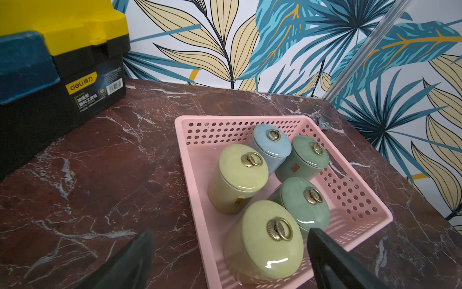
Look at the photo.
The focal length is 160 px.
* **the pink basket at pixel (225, 130) lateral offset relative to the gripper:** Left: 1.1 centimeters
* **fingers to the pink basket at pixel (225, 130) forward along the gripper's axis:** 25.1 centimeters
